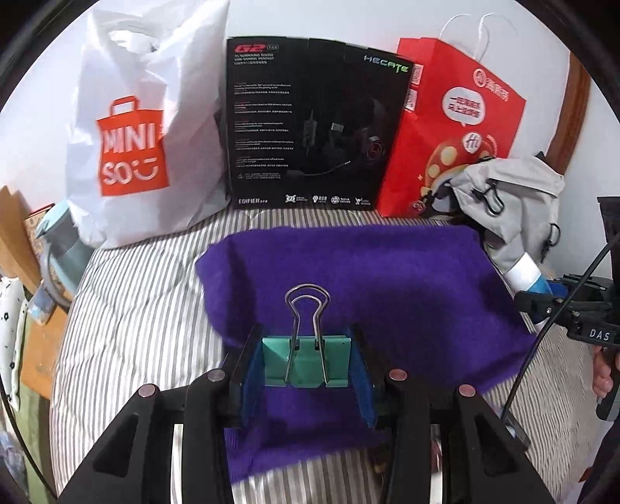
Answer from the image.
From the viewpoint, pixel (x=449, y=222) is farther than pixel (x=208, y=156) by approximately 12.4 cm.
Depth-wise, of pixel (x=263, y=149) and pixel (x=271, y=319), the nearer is pixel (x=271, y=319).
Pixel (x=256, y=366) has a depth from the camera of 8.9 cm.
